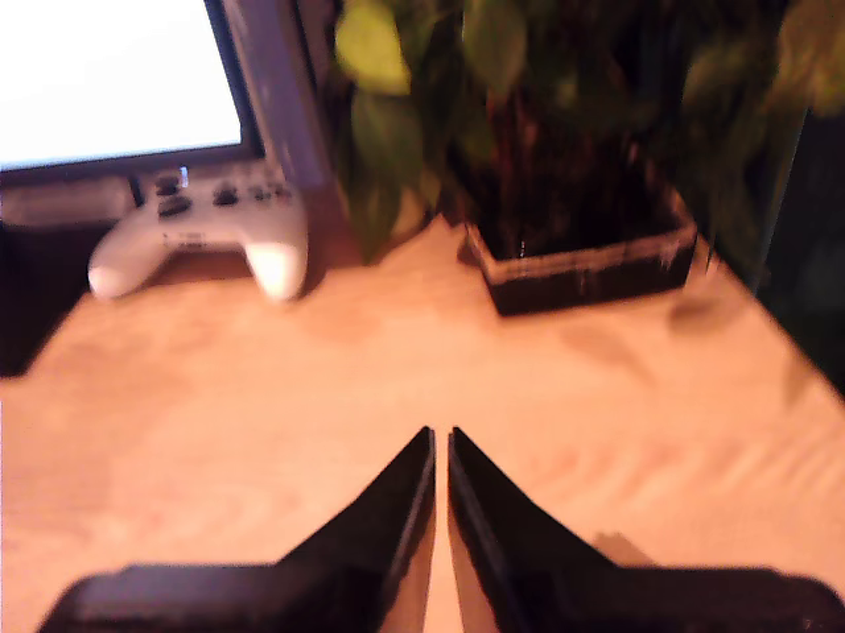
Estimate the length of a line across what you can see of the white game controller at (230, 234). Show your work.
Actual span ≈ 14.7 cm
Endpoints: (109, 232), (307, 236)
Span in the image = sqrt((307 - 109)^2 + (236 - 232)^2) = 198 px
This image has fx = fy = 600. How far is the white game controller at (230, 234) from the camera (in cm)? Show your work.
Depth = focal length * actual span / span in the image = 600 * 14.7 / 198 = 44.5 cm
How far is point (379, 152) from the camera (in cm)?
33.4
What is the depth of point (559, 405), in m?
0.31
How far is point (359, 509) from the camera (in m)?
0.09
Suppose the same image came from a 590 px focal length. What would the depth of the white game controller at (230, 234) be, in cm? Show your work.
Depth = focal length * actual span / span in the image = 590 * 14.7 / 198 = 43.8 cm
